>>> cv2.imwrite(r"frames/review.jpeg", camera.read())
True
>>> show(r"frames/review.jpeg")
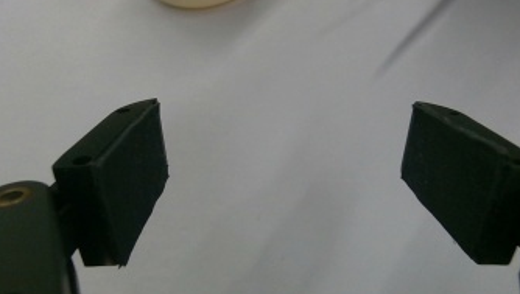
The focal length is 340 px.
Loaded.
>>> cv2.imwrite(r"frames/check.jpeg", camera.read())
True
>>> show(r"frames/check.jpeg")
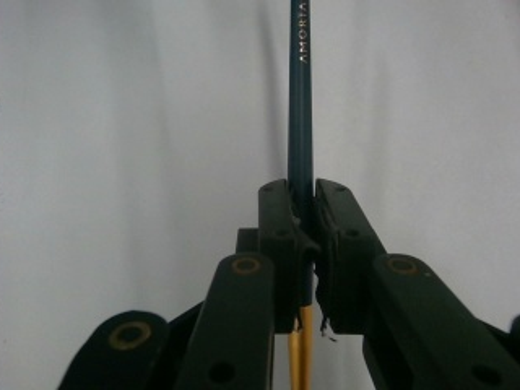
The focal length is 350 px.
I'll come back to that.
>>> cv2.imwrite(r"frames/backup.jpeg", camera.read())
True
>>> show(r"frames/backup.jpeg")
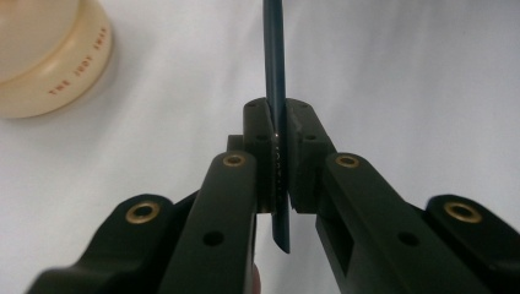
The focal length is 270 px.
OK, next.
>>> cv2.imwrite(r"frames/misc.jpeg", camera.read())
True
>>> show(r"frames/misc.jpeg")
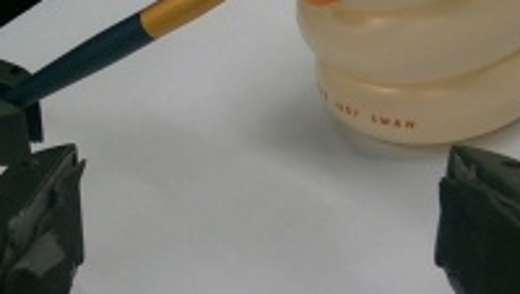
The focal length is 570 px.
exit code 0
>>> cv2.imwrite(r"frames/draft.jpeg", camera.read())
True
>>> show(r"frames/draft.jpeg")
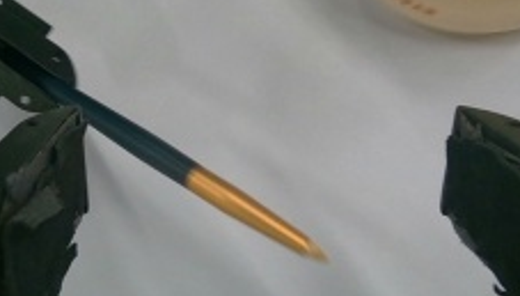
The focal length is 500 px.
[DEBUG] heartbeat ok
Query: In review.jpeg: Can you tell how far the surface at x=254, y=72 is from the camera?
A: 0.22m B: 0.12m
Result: A
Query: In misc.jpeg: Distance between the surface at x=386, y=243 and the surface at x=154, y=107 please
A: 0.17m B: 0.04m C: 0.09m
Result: A
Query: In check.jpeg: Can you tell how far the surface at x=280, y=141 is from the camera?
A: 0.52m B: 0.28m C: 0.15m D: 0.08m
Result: C
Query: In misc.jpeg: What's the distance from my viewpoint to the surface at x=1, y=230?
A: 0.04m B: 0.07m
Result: B
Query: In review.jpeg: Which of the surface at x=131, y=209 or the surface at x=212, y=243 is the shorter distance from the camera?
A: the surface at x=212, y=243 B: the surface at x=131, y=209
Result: B
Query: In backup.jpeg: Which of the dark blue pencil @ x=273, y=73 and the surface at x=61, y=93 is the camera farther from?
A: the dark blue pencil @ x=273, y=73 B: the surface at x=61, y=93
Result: B
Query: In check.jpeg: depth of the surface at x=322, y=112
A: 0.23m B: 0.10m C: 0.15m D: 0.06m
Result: C
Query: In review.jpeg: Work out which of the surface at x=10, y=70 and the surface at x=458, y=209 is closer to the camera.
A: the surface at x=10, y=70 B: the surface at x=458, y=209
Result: B
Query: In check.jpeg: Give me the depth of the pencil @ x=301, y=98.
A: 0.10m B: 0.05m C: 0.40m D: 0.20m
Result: A
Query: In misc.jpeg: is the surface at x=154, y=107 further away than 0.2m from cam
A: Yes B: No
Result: A
